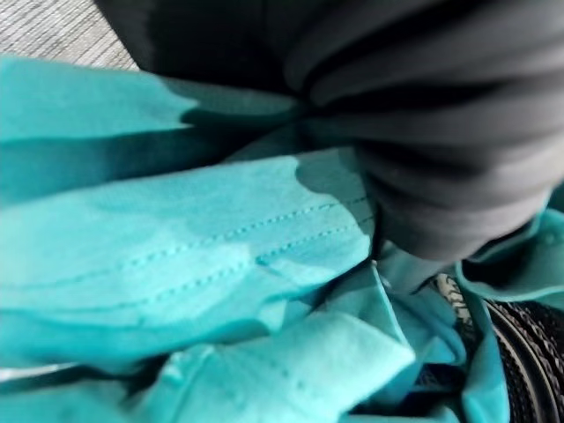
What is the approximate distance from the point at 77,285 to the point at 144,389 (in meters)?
0.03

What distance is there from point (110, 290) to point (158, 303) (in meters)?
0.01

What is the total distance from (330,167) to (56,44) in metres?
0.61

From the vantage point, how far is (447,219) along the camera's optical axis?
0.06 m

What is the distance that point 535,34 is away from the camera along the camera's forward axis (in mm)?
32

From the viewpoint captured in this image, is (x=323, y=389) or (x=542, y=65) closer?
(x=542, y=65)

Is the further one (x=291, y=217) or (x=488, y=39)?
(x=291, y=217)

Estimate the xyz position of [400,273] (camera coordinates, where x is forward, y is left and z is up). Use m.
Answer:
(0.081, -0.033, -0.014)

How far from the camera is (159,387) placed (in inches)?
2.44

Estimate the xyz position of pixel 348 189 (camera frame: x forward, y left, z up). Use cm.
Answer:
(7.2, -1.6, 1.0)

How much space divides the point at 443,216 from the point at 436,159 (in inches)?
0.53

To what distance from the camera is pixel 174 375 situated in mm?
63

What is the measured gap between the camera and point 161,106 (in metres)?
0.07

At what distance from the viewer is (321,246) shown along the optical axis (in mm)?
72

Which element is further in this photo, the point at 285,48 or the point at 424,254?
the point at 424,254

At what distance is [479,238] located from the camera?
0.06m

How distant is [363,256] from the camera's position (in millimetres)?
77

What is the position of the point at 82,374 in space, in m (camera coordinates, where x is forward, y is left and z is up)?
(0.062, 0.047, -0.034)

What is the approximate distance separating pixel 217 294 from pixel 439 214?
5.3 centimetres

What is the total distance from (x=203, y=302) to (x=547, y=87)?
0.237ft

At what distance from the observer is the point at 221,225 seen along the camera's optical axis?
2.59 inches
